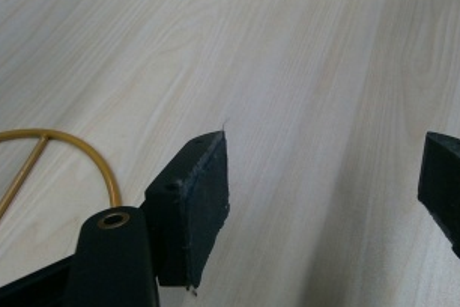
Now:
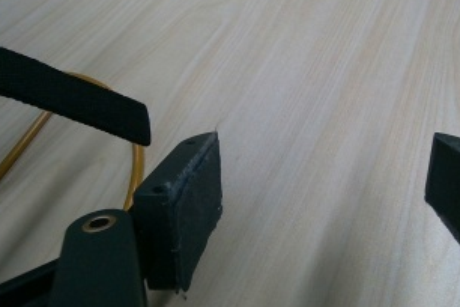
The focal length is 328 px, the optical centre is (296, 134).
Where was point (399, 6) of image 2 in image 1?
[350, 35]
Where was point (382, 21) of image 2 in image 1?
[335, 52]
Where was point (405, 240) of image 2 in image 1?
[365, 267]
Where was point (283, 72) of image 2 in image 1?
[244, 113]
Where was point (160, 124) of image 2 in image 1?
[130, 176]
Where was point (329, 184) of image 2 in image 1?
[293, 220]
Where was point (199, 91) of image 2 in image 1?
[165, 139]
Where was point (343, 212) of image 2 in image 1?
[307, 247]
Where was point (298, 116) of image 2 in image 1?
[260, 156]
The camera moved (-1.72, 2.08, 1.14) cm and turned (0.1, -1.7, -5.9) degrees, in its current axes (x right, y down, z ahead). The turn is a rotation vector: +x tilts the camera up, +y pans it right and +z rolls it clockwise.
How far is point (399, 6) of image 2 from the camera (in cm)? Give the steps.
In image 1: (350, 35)
Lens distortion: small
With the camera's turn undone = (350, 35) rotated by (-0.1, 1.7, 5.9) degrees = (370, 42)
Parallax in y = 42 − 6 = 36 px
Pixels from centre = 42 − 134 = -92 px
Depth = (focal length × move down − pixels from centre × move ahead) ÷ parallax = (328 × 2.08 − (-92) × 1.14) ÷ 36 = (682.24 − (-104.88)) ÷ 36 = 787.12 ÷ 36 = 21.9 cm
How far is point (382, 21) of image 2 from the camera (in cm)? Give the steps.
In image 1: (335, 52)
Lens distortion: small
With the camera's turn undone = (335, 52) rotated by (-0.1, 1.7, 5.9) degrees = (353, 57)
Parallax in y = 57 − 21 = 36 px
Pixels from centre = 57 − 134 = -77 px
Depth = (focal length × move down − pixels from centre × move ahead) ÷ parallax = (328 × 2.08 − (-77) × 1.14) ÷ 36 = (682.24 − (-87.78)) ÷ 36 = 770.02 ÷ 36 = 21.4 cm
